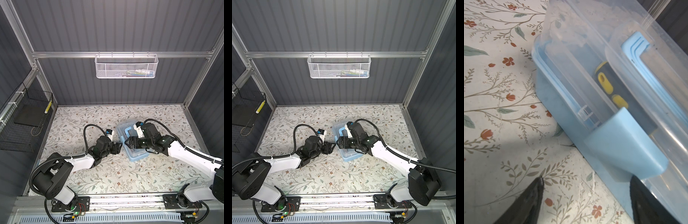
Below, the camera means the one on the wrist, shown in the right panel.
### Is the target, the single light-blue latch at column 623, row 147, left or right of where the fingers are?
Right, as far as I can tell.

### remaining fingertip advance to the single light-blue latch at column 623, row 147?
0.9 centimeters or so.

